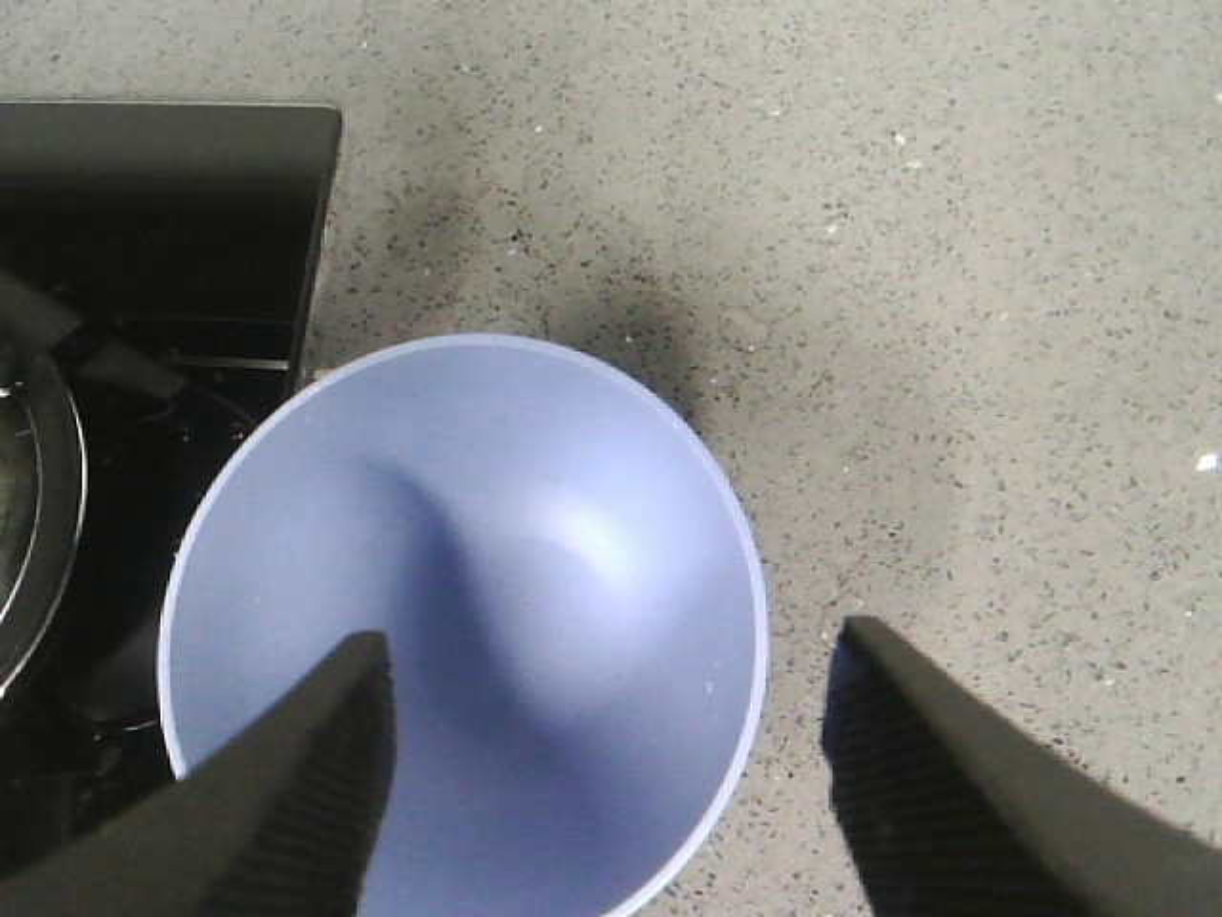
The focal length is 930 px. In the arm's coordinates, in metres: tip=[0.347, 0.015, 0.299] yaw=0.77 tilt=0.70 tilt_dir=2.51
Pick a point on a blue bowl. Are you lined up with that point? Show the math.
Blue bowl: at (482, 497)
Where the gripper would land if it went straight down: (699, 723)
Gap right in the picture ≈ -0.060 m
Gap up in the picture ≈ 0.067 m
Picture right, in the arm's axes = (cos(yaw), sin(yaw)) = (cos(0.77), sin(0.77)) = (0.718, 0.696)
Picture up, in the arm's axes = (-sin(yaw), cos(yaw)) = (-0.696, 0.718)
Move = gap right * picture right + gap up * picture up = -0.060 * (0.718, 0.696) + 0.067 * (-0.696, 0.718) = (-0.090, 0.006) m
Target = tip + move = (0.347, 0.015) + (-0.090, 0.006) = (0.257, 0.021) m
Length of the move = sqrt((-0.090)^2 + 0.006^2) = 0.090 m
Lined up (within 0.02 m)? 0.090 >= 0.02, so no
